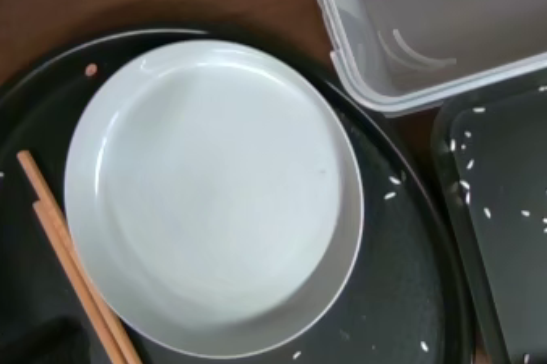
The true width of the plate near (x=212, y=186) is 182mm.
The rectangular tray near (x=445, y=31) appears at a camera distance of 289mm.
